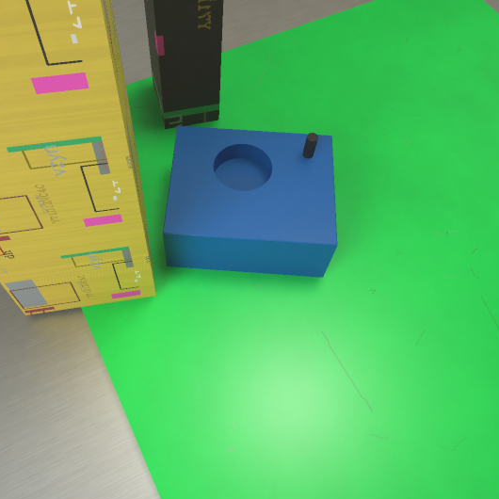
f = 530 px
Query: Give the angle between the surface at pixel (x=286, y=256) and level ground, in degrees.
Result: 90
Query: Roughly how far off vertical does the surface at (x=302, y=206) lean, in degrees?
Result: 90
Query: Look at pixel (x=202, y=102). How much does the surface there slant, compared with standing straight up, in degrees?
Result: 0
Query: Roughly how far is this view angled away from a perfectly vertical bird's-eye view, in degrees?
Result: 30
